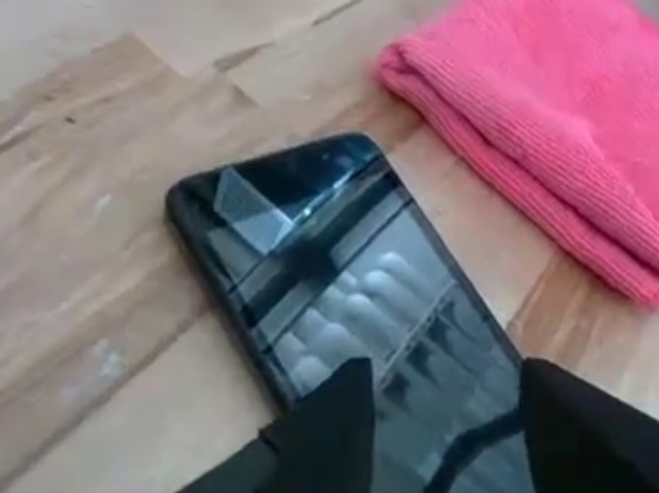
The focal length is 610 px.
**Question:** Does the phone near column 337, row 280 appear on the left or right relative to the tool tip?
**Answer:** left

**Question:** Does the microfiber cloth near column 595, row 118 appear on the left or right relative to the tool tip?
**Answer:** right

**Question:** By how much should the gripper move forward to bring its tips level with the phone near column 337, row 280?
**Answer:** 3.2 inches

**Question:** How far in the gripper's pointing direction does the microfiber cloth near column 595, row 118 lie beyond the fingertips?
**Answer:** 6.8 inches

